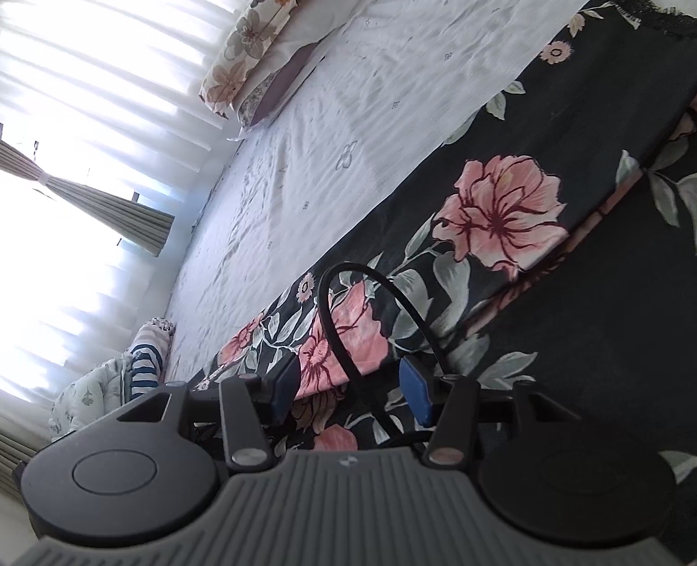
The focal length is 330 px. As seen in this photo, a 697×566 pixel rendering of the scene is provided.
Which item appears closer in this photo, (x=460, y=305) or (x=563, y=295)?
(x=563, y=295)

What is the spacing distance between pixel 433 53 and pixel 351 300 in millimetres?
305

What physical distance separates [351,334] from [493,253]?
92mm

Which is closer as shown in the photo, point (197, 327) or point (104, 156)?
point (197, 327)

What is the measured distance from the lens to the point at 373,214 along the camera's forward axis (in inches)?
10.33

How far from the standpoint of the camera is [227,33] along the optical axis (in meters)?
1.127

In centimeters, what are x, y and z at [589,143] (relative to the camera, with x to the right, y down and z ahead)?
(12.0, -6.9, 12.7)

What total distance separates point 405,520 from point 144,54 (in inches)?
70.21

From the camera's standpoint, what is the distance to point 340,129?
43.5cm

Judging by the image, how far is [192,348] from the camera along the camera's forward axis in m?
0.684

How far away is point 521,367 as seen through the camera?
0.422 feet

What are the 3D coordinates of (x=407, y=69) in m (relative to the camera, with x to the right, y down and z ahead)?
(0.072, -0.260, 0.349)

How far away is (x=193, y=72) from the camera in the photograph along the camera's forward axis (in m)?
1.219

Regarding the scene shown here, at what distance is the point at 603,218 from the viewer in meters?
0.116

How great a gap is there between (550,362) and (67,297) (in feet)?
5.688

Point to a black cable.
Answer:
(336, 345)

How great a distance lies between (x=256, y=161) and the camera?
921 mm
